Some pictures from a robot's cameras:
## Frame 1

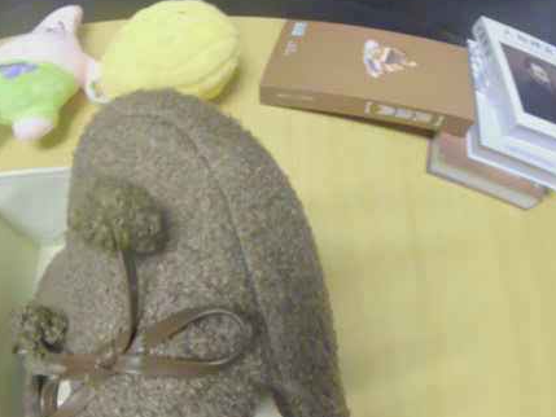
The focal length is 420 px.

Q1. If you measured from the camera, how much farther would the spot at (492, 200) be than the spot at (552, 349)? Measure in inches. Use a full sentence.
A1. From the viewpoint, the spot at (492, 200) is farther than the spot at (552, 349) by approximately 3.9 in.

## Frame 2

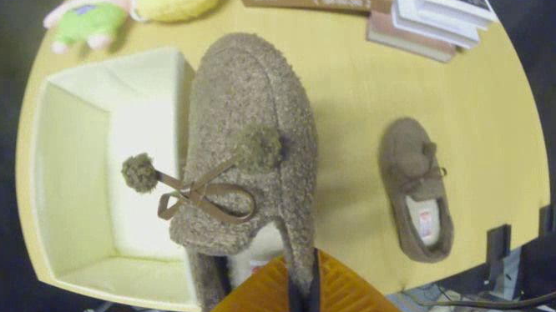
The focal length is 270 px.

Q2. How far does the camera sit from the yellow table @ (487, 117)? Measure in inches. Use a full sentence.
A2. The scene depth at the yellow table @ (487, 117) is 15.7 in.

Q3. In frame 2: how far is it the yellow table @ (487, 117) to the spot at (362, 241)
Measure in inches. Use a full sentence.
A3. The vector from the yellow table @ (487, 117) to the spot at (362, 241) has a length of 14.0 in.

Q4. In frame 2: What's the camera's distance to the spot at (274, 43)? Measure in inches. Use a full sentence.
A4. The depth of the spot at (274, 43) is 16.8 in.

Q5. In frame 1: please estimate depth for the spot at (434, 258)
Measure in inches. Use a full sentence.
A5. Along the camera's viewing axis, the spot at (434, 258) is 18.3 in out.

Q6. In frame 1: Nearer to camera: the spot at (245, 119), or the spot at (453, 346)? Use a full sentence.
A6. Measured from the camera, the closer of the spot at (245, 119) and the spot at (453, 346) is the spot at (453, 346).

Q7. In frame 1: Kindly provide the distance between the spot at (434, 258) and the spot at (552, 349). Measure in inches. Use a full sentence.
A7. The 3D distance between the spot at (434, 258) and the spot at (552, 349) comes to 8.4 in.

